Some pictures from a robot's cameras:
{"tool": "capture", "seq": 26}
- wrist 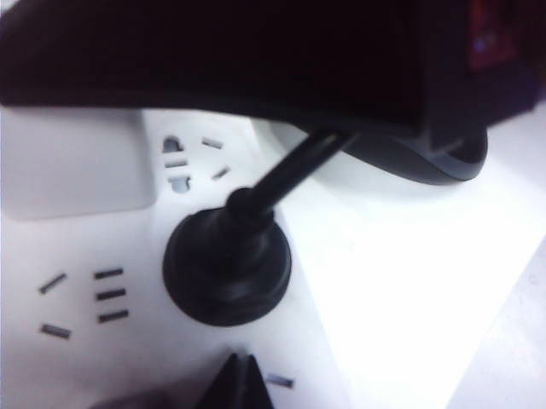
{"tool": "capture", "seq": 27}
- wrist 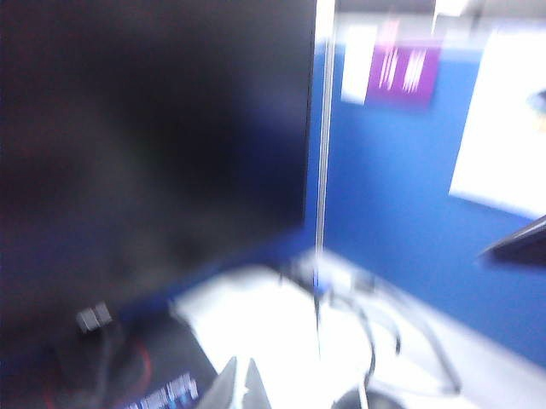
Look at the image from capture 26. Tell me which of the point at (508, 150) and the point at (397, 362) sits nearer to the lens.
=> The point at (397, 362) is the nearer one.
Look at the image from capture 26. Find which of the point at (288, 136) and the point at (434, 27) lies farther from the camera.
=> The point at (288, 136).
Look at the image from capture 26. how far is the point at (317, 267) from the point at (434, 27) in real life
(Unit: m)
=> Looks like 0.108 metres.
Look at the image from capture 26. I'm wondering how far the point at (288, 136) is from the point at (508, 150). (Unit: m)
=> Roughly 0.115 metres in a straight line.
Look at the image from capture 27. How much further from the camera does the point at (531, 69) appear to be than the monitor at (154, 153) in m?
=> The point at (531, 69) is farther by 0.101 metres.
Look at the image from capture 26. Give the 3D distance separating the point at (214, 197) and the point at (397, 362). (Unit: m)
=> It comes to 0.086 metres.
